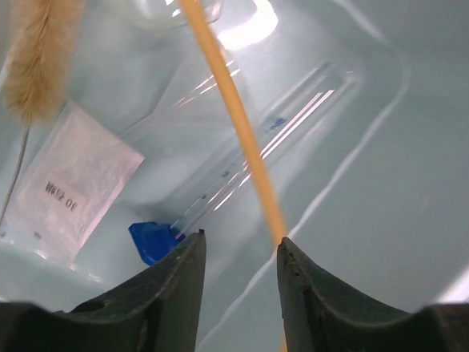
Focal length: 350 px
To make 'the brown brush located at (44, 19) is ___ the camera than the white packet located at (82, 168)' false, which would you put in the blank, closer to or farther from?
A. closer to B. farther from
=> B
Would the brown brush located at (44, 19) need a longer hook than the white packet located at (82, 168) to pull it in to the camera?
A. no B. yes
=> A
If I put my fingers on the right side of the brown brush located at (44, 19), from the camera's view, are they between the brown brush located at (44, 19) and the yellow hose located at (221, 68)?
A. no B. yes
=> B
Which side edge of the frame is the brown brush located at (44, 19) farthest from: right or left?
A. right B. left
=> A
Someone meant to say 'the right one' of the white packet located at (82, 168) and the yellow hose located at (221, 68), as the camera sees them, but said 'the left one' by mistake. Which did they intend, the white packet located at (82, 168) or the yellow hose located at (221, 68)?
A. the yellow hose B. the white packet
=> A
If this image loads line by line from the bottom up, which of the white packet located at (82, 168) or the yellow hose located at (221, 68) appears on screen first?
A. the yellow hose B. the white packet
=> B
